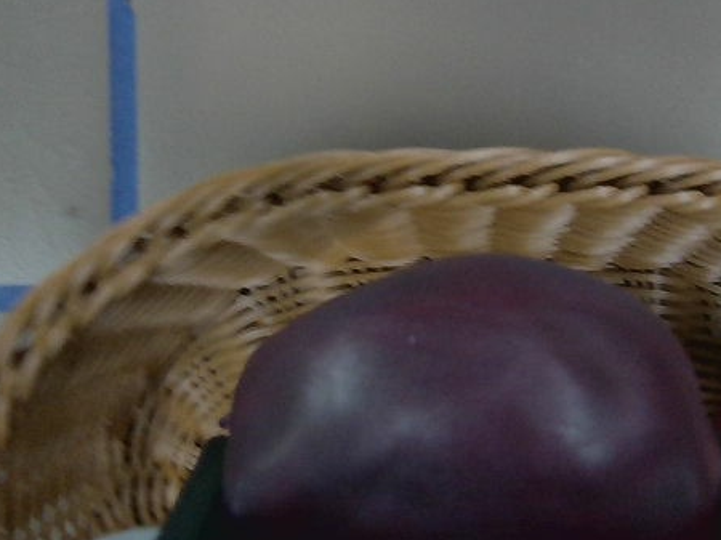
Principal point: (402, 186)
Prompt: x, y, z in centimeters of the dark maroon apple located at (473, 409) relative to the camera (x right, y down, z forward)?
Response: (1.5, 4.7, 15.9)

